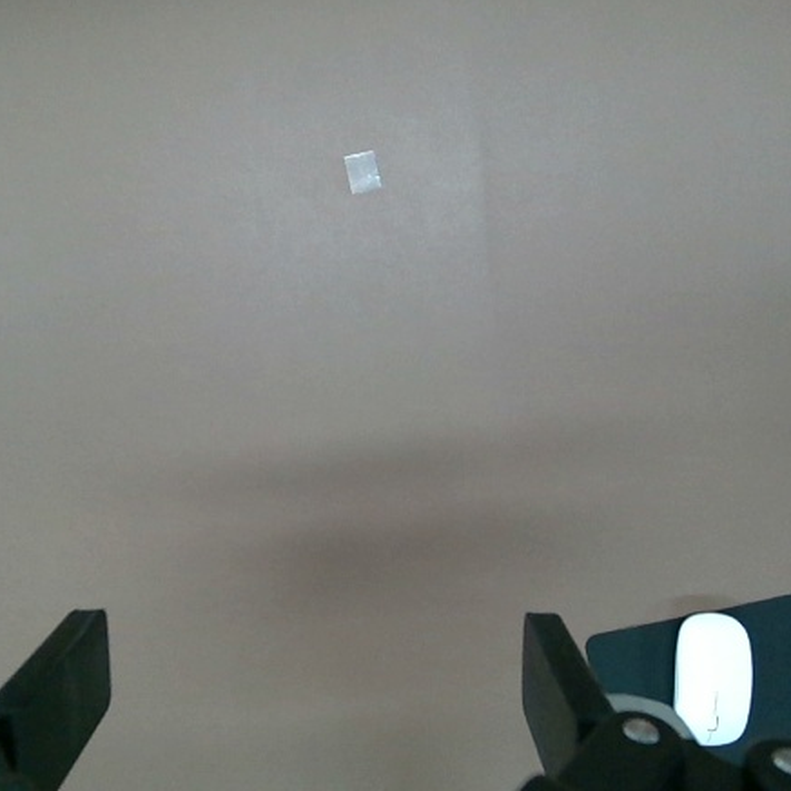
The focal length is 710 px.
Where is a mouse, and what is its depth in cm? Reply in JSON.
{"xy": [712, 659], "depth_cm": 54.7}
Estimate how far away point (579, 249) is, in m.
0.542
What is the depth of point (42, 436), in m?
0.581
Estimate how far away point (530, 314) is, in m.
0.550
